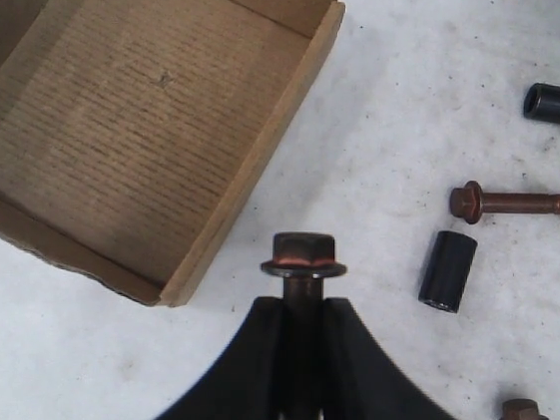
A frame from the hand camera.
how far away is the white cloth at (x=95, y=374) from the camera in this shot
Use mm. 225 millimetres
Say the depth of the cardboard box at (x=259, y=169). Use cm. 21.9 centimetres
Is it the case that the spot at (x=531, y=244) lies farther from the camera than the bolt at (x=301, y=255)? yes
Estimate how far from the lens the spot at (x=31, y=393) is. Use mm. 225 millimetres
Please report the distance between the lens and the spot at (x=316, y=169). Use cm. 24.1 centimetres
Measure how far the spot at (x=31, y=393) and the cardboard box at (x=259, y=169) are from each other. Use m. 0.140 metres
